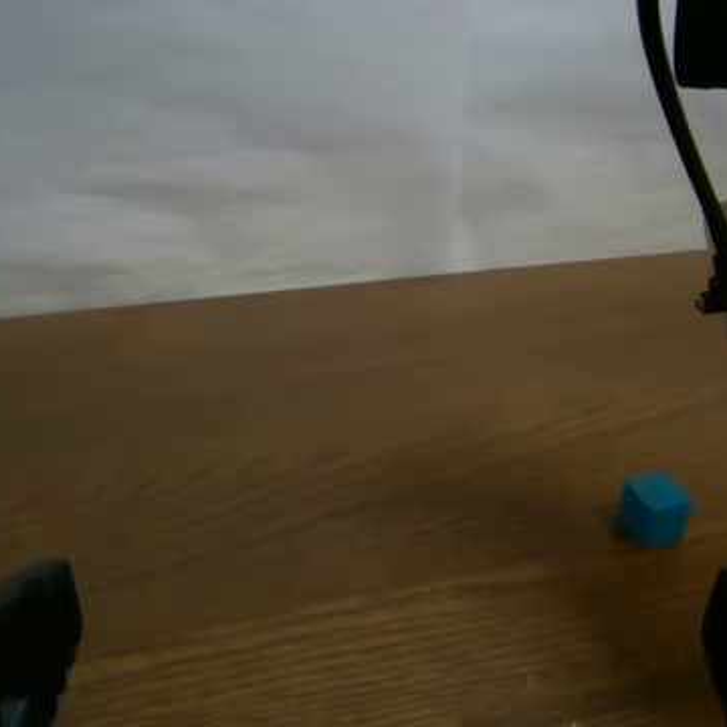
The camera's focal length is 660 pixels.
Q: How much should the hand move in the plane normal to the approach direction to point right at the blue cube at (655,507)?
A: 13.5 centimeters right, 14.3 centimeters down
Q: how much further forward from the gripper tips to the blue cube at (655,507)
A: 20.5 centimeters
